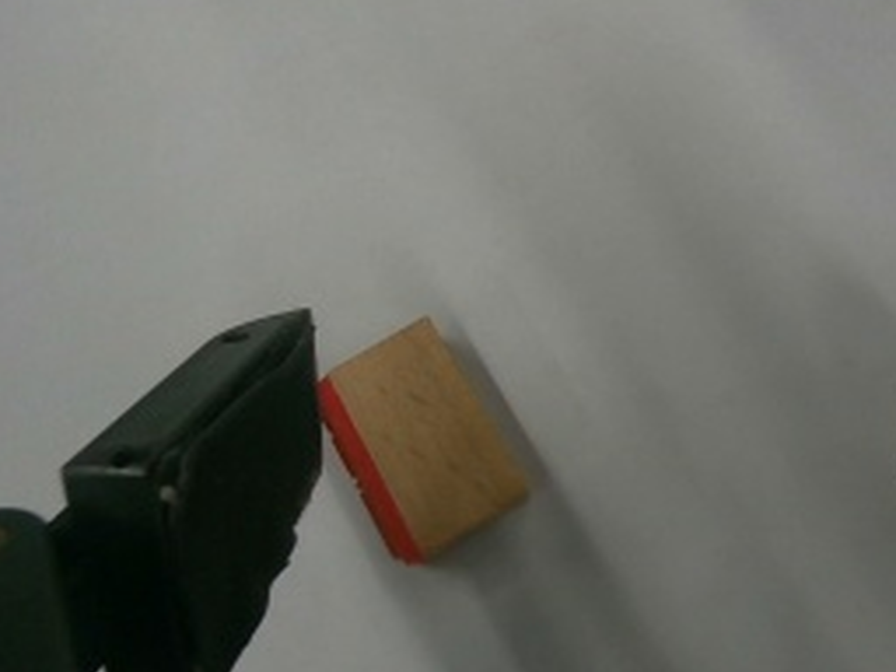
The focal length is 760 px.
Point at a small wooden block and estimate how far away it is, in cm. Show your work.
Pixel: (418, 442)
Endpoints: (364, 351), (467, 530)
Apparent size = sqrt((467 - 364)**2 + (530 - 351)**2) = 207 px
Physical size ~ 3.5 cm
Distance = focal length * physical size / apparent size = 760 * 3.5 / 207 = 12.9 cm
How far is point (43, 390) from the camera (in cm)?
14.8
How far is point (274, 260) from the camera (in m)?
0.155
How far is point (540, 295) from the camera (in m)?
0.151
